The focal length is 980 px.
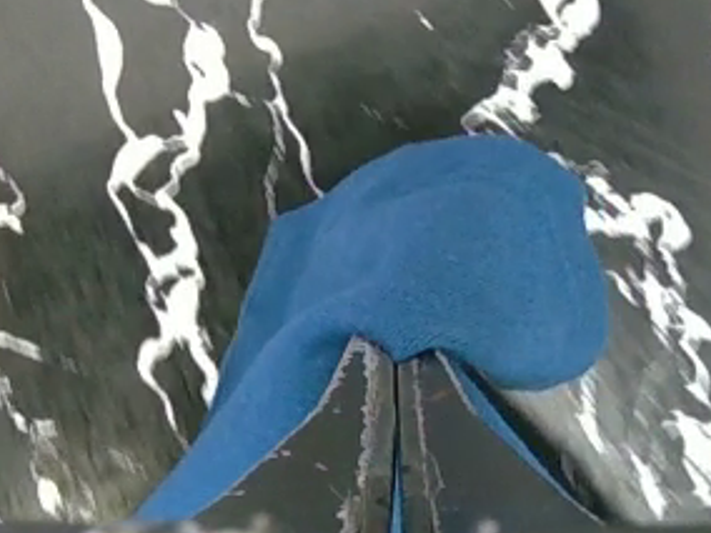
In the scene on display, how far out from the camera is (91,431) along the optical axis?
28.4 centimetres

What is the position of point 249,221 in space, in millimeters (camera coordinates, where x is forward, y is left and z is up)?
(283, 30, 13)

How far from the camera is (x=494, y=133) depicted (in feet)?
0.922

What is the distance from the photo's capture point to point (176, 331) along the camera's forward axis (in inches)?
11.17

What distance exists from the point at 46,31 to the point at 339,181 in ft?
0.312

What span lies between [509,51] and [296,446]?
205 millimetres

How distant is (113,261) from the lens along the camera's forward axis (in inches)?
11.18

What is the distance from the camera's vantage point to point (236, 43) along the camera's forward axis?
0.929 ft

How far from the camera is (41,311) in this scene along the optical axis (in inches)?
11.20

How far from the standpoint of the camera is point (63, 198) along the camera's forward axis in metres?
0.284

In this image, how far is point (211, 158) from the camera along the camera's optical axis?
0.283 meters

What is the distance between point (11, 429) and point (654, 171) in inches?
7.82

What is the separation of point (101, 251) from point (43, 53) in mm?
59

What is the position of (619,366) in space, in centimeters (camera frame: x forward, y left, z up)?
(28.1, -7.6, -2.9)

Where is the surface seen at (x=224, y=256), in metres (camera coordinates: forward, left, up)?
(0.283, 0.037, 0.003)

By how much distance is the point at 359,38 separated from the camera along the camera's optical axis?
0.926 ft
